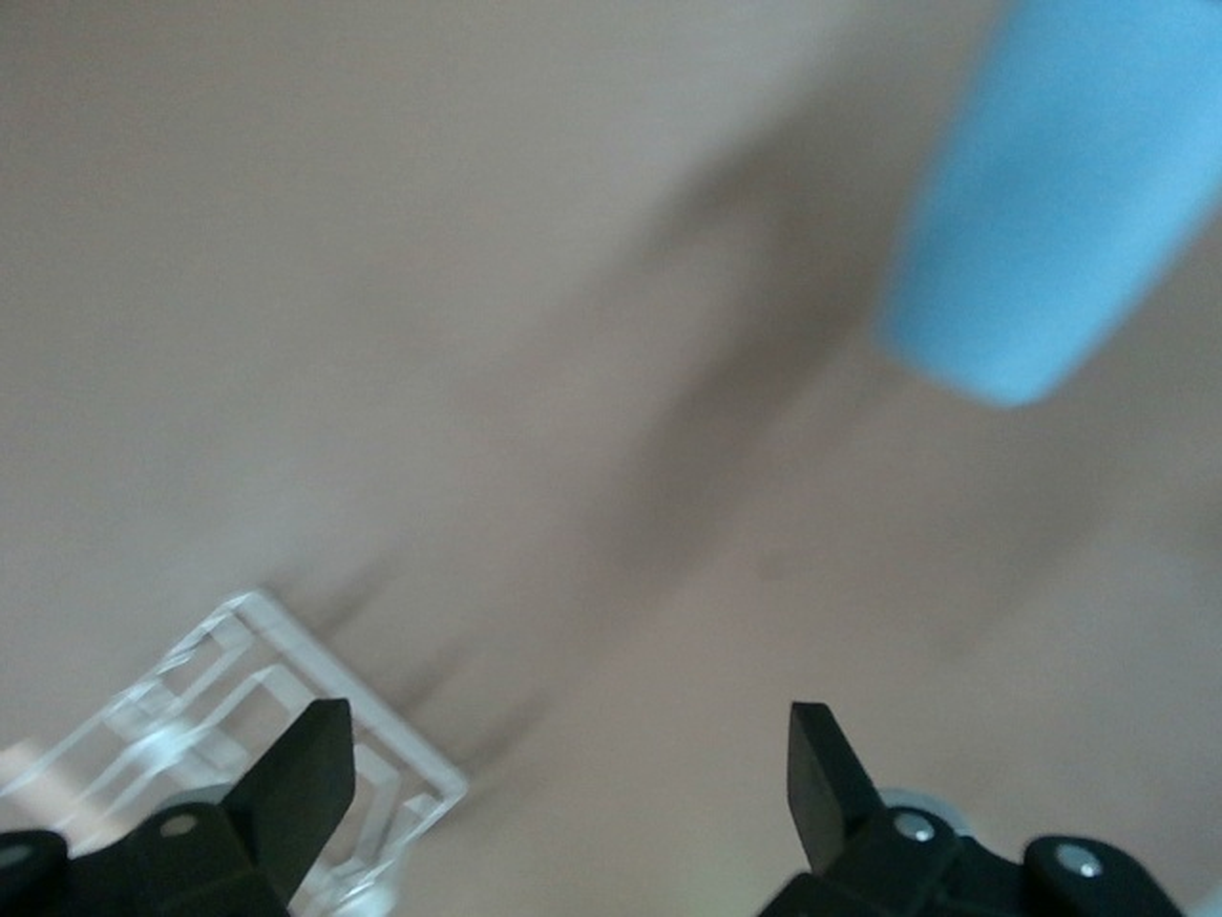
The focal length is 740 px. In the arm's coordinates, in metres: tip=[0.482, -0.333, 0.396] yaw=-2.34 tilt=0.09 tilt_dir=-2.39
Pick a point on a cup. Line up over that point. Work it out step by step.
Cup: at (1060, 211)
Where the gripper would land: (556, 500)
Error right in the image: about 0.144 m
Error up in the image: about 0.128 m
Image right, in the arm's axes = (cos(yaw), sin(yaw)) = (cos(-2.34), sin(-2.34)) = (-0.696, -0.718)
Image up, in the arm's axes = (-sin(yaw), cos(yaw)) = (0.718, -0.696)
Move = error right * image right + error up * image up = 0.144 * (-0.696, -0.718) + 0.128 * (0.718, -0.696) = (-0.008, -0.192) m
New position = tip + move = (0.482, -0.333) + (-0.008, -0.192) = (0.474, -0.525) m
Length of the move = sqrt((-0.008)^2 + (-0.192)^2) = 0.192 m
Lined up before the move (within 0.02 m)? 0.192 >= 0.02, so no
